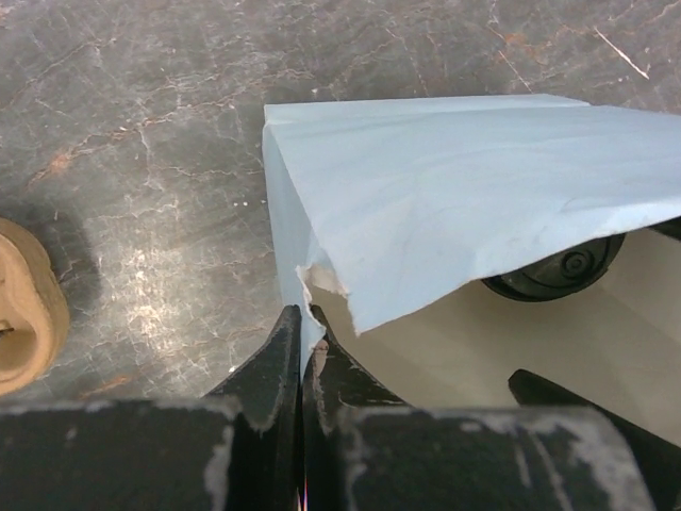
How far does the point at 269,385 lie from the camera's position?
0.08 meters

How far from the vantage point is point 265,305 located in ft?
1.19

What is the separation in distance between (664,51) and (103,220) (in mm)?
487

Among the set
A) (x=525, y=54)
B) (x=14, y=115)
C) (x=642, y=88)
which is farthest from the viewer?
(x=642, y=88)

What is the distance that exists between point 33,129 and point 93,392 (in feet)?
0.65

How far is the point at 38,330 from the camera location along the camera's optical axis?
257 mm

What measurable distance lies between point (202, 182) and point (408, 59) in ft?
0.61

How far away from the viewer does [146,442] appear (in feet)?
0.10

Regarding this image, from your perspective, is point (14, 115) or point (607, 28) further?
point (607, 28)

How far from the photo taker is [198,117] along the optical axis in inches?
13.07

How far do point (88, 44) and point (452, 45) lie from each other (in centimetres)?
27.2

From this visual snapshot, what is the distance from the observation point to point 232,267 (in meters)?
0.35

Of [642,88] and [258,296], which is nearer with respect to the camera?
[258,296]

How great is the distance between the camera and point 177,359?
352 millimetres

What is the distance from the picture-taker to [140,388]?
34.8 cm

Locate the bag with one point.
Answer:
(488, 203)

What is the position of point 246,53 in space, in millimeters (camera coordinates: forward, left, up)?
(334, 70, 148)

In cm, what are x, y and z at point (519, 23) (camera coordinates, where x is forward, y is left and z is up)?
(38.2, -14.4, 18.8)
